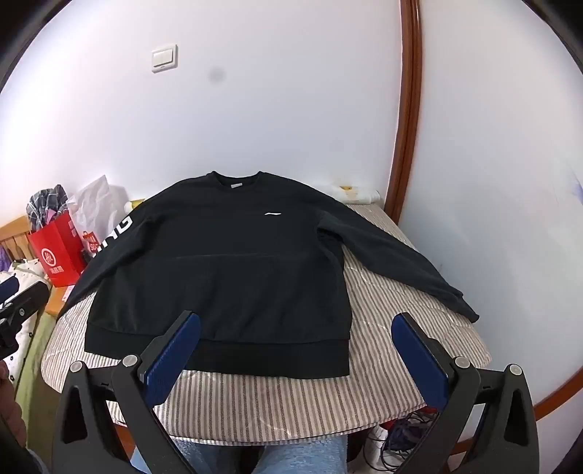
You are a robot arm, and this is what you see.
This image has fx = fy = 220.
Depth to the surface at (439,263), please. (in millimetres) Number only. 603
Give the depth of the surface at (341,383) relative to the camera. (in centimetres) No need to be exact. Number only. 26
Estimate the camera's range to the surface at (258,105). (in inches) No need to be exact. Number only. 23
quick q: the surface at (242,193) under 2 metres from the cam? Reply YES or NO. YES
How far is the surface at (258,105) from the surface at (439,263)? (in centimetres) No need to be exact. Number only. 74
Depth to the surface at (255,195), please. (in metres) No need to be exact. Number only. 0.67
